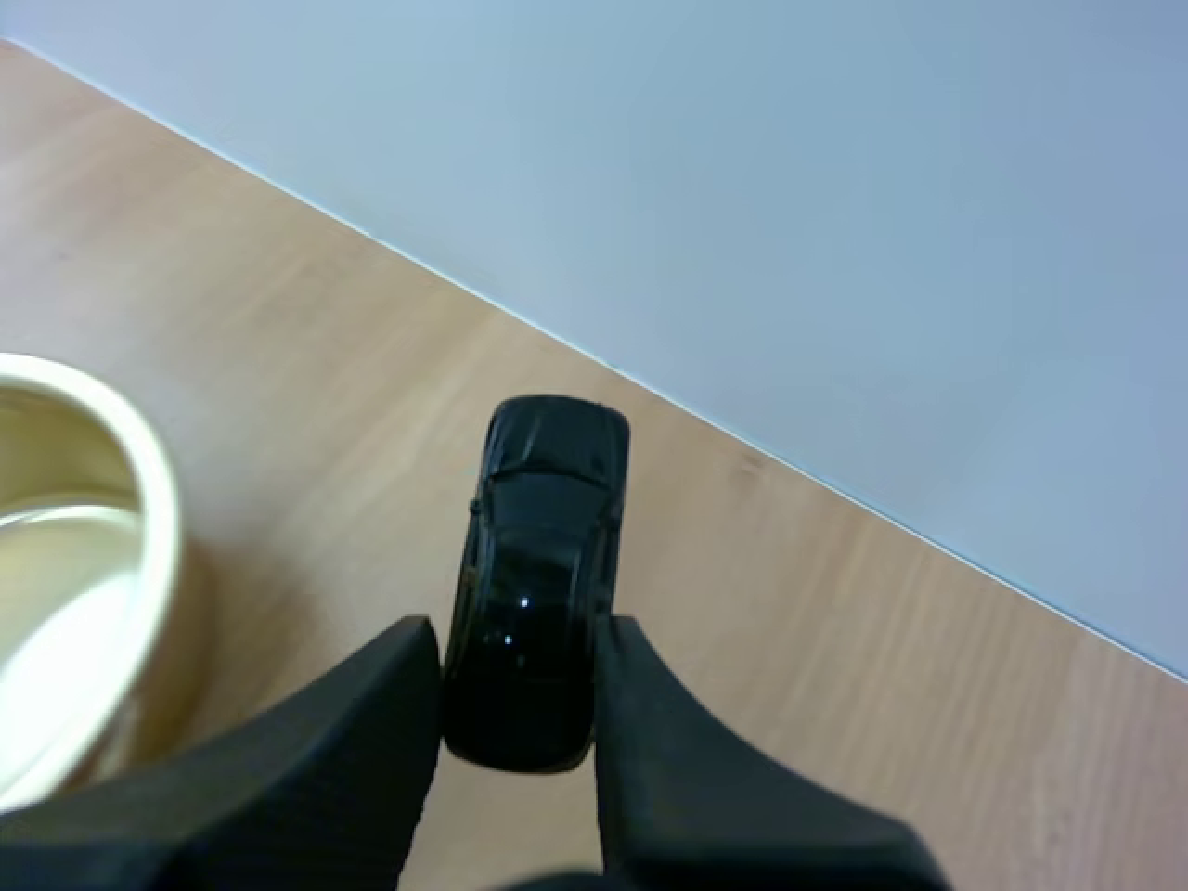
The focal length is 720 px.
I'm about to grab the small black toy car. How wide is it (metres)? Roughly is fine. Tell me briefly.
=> Just about 0.03 m.
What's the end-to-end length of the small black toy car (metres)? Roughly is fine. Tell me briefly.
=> Maybe 0.07 m.
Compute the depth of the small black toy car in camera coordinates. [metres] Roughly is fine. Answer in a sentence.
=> It's 0.12 m away.
